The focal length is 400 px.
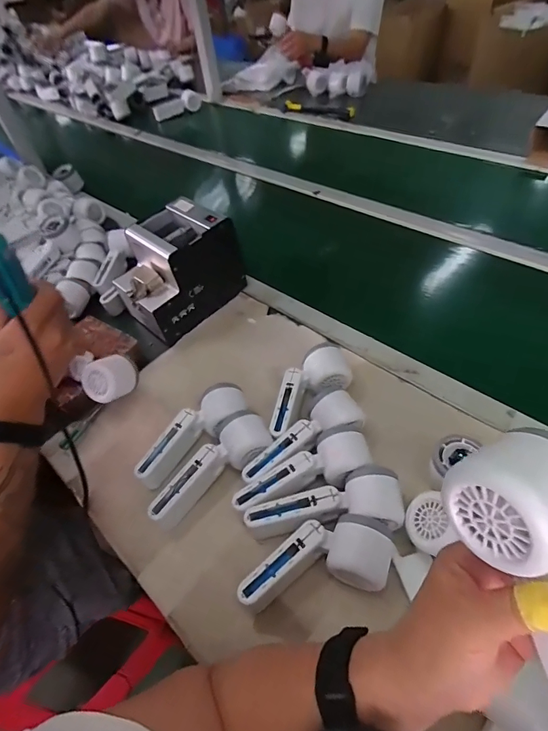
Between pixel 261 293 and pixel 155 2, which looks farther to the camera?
pixel 155 2

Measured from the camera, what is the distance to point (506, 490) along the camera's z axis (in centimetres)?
18.5

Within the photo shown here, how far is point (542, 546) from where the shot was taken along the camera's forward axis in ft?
0.578

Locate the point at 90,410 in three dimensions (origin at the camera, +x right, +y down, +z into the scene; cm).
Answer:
(-26.5, 6.5, 57.0)

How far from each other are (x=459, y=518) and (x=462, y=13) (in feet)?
9.178

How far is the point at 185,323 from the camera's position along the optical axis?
2.109 feet

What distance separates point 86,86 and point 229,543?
1.526 m

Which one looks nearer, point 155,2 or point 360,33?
point 360,33

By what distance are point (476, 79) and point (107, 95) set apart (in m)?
1.874

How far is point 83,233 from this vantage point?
781 mm

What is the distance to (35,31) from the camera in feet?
5.280

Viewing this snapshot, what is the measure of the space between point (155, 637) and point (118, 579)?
6.06 inches

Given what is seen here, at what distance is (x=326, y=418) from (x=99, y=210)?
72.1 centimetres

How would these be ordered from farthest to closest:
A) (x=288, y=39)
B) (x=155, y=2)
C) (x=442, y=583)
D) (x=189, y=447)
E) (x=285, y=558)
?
(x=155, y=2) → (x=288, y=39) → (x=189, y=447) → (x=285, y=558) → (x=442, y=583)

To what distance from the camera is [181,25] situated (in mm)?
1698

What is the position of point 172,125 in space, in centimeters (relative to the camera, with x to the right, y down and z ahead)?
(-32.7, -77.3, 127.4)

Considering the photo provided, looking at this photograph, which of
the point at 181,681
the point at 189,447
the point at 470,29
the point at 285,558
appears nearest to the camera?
the point at 181,681

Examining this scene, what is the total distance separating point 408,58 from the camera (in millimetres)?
2275

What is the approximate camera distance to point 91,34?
5.795ft

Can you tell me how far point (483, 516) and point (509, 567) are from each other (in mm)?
25

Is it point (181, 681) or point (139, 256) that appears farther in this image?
point (139, 256)

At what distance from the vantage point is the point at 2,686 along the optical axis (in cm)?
52.6

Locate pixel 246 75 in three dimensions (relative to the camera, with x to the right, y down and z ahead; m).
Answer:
(-0.087, -0.925, 1.263)
